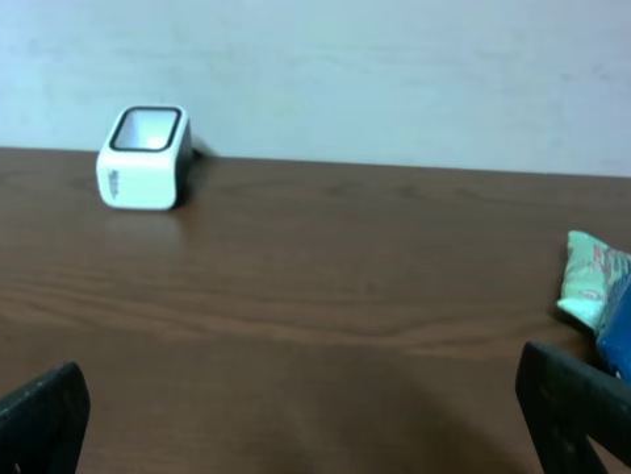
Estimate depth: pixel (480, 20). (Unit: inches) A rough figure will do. 20
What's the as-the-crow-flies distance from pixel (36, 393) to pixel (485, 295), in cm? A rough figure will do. 37
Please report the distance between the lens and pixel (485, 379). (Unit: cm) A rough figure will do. 31
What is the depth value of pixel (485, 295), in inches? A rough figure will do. 15
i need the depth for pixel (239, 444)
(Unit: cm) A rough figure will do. 25
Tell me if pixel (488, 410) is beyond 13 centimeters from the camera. Yes.
